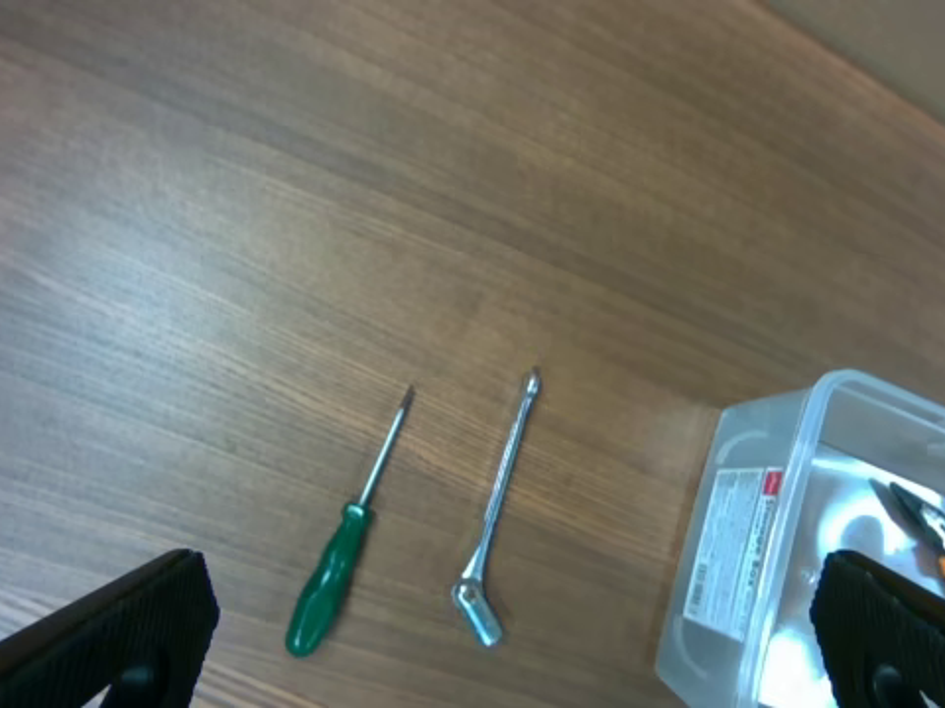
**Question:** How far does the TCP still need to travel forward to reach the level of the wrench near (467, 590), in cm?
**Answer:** About 17.0 centimeters

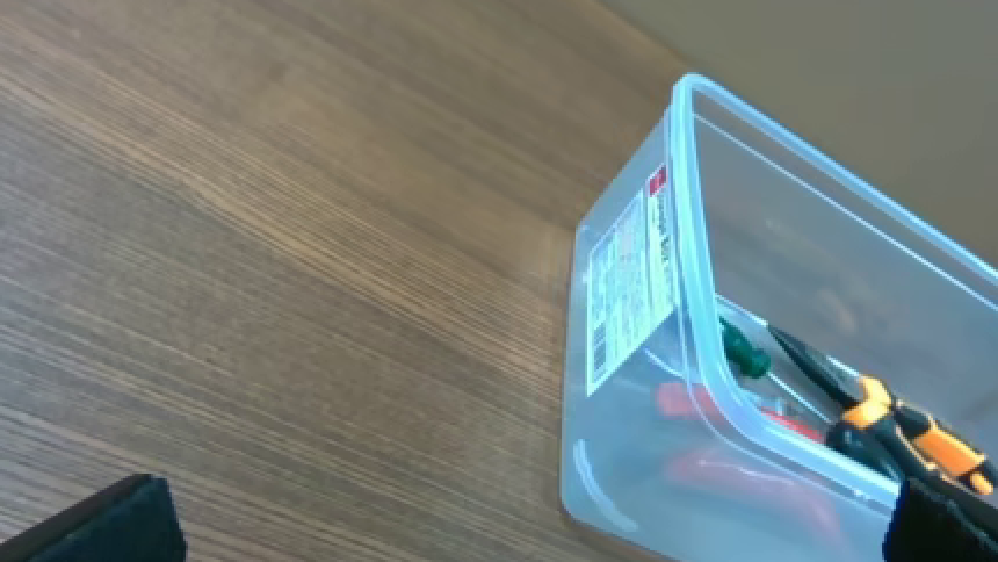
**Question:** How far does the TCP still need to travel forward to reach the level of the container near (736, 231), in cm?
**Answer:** About 27.7 centimeters

